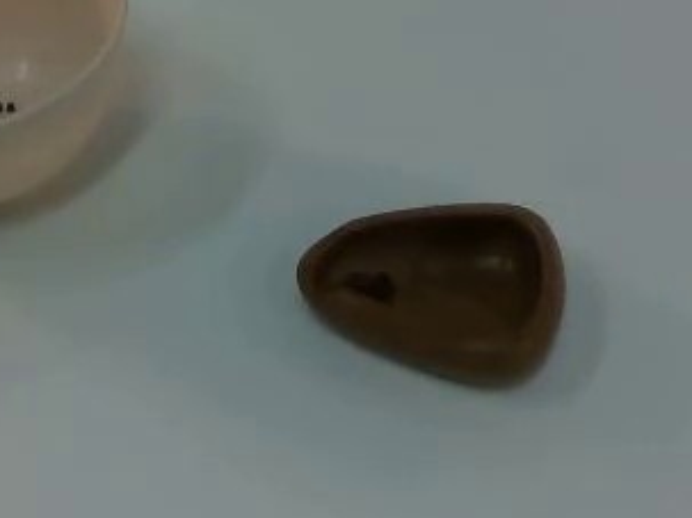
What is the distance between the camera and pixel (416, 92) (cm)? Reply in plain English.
Around 60.8 centimetres.
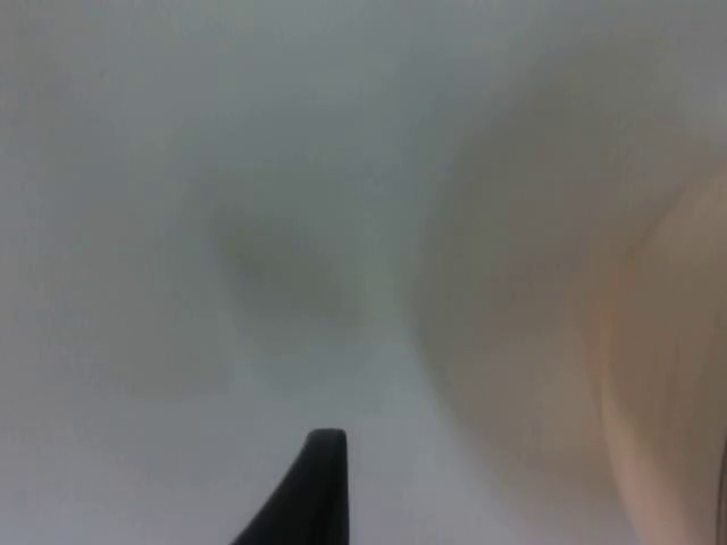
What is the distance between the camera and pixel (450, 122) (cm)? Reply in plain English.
Around 15.8 centimetres.
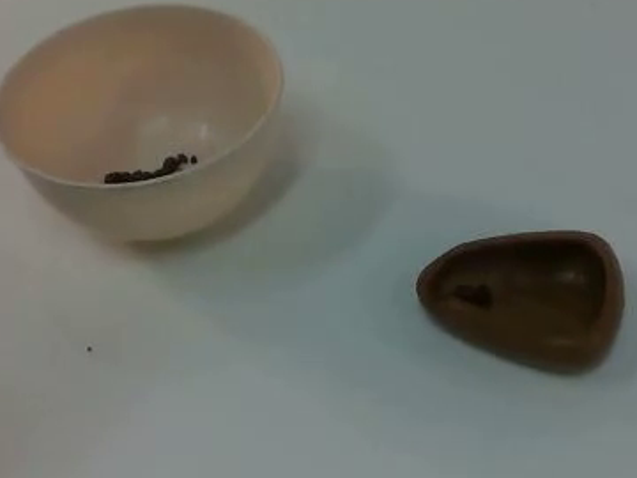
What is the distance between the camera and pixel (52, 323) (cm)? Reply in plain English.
Around 53.8 centimetres.
